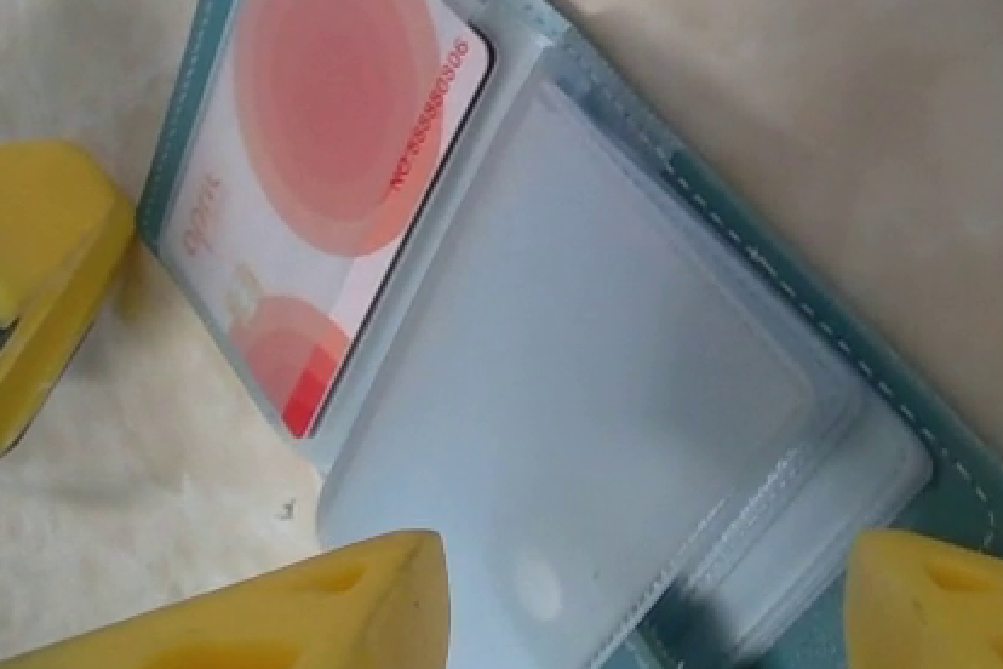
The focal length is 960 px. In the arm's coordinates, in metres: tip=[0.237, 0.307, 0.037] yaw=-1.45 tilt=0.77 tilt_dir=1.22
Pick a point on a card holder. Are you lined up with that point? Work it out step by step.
Card holder: pixel (585, 374)
Going straight down, the gripper lands at: (767, 506)
Gap right in the image ≈ -0.026 m
Gap up in the image ≈ 0.011 m
Image right, in the arm's axes = (cos(yaw), sin(yaw)) = (cos(-1.45), sin(-1.45)) = (0.121, -0.993)
Image up, in the arm's axes = (-sin(yaw), cos(yaw)) = (0.993, 0.121)
Move = gap right × image right + gap up × image up = -0.026 × (0.121, -0.993) + 0.011 × (0.993, 0.121) = (0.008, 0.027) m
Target = tip + move = (0.237, 0.307) + (0.008, 0.027) = (0.245, 0.334) m
Distance to move = √(0.008² + 0.027²) = 0.028 m
Lined up (within 0.02 m)? 0.028 ≥ 0.02, so no
